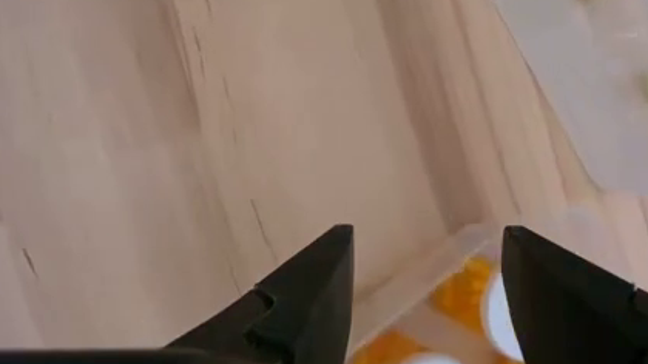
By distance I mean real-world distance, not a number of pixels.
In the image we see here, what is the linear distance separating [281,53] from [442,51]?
9.5cm

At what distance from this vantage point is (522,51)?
11.83 inches

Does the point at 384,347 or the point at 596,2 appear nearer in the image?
the point at 384,347

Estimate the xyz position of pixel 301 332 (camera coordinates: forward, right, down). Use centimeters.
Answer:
(6.5, -0.3, 1.9)

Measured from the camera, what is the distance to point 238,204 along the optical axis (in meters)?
0.263

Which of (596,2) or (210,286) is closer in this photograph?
(210,286)

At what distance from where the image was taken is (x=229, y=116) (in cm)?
26.4

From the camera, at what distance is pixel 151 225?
0.254 metres

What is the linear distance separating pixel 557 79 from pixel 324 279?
0.284 m

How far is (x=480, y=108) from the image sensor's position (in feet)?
0.962

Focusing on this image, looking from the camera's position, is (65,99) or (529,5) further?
(529,5)

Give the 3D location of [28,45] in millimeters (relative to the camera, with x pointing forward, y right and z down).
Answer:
(248, -136, -64)

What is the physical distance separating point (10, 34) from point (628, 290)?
27.2 centimetres

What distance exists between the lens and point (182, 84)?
0.854ft

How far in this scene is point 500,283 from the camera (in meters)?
0.214

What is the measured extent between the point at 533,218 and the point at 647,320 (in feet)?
0.824

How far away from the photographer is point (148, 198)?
0.835ft

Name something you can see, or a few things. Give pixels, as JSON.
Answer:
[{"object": "clear bin", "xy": [455, 253]}]
